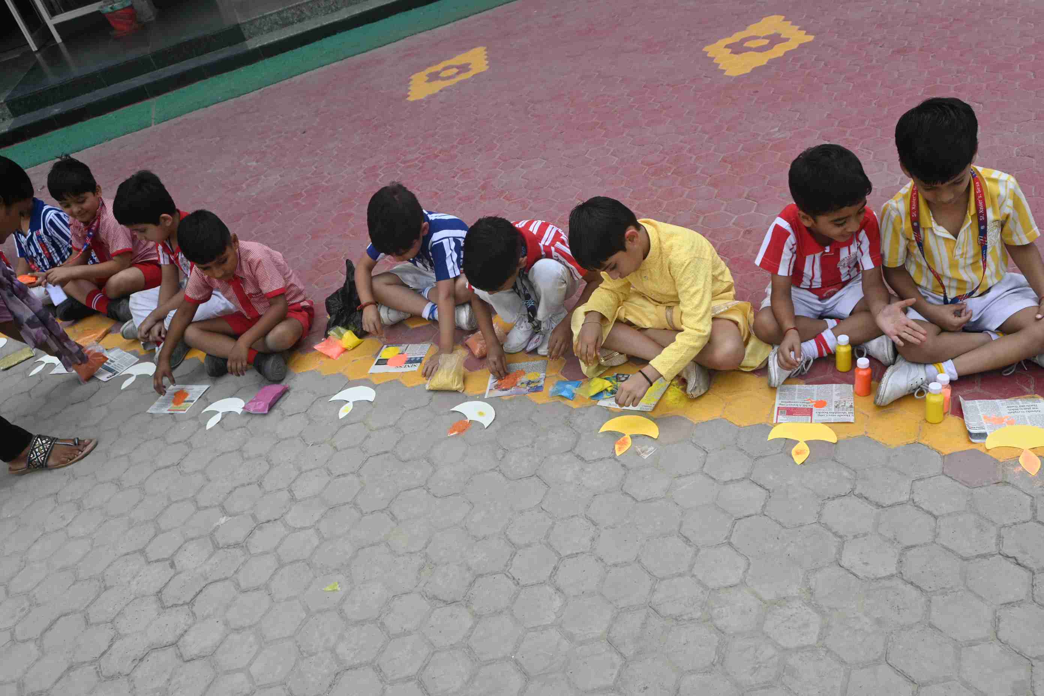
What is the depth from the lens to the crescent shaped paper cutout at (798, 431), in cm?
248.8
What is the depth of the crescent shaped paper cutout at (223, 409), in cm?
336.5
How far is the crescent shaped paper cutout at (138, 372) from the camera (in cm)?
382.4
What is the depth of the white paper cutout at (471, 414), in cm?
297.7
